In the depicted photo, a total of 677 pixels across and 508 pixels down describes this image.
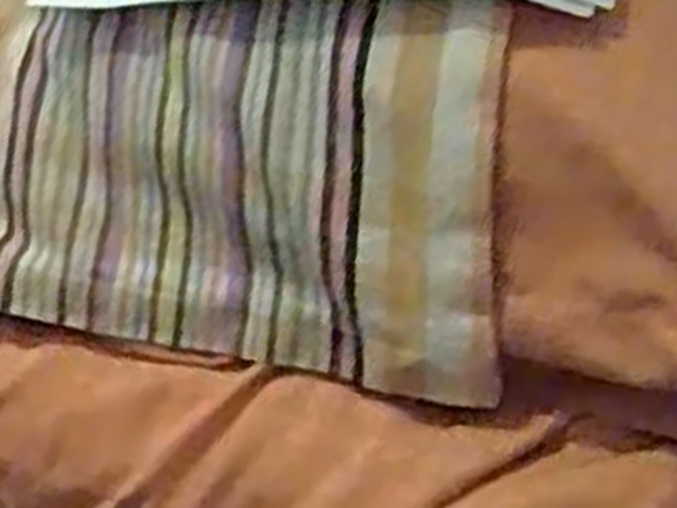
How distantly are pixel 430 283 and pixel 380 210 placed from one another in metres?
0.03

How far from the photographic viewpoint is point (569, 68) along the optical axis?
1.369 ft

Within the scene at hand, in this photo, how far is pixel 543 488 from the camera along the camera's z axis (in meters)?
0.41

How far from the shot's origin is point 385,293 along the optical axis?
16.92 inches

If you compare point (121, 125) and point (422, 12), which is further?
point (121, 125)

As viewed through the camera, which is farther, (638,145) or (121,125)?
(121,125)

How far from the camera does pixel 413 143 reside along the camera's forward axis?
425mm

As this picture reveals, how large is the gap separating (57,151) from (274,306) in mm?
105

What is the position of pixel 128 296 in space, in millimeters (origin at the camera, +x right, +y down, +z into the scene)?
(-75, 15, 464)

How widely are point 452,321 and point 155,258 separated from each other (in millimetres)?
111

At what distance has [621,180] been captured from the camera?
16.20 inches

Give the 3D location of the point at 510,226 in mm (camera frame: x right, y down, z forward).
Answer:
(53, -9, 414)

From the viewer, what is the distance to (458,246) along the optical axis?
1.371 ft

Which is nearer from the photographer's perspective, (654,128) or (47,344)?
(654,128)

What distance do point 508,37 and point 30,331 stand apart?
8.06 inches

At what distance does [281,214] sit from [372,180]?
0.04m

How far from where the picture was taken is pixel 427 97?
0.42 meters

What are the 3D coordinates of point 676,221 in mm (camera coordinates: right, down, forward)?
(102, -10, 404)

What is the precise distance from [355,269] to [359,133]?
4.5 cm

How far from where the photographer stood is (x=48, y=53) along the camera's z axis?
1.602ft

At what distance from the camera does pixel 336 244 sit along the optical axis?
443 mm
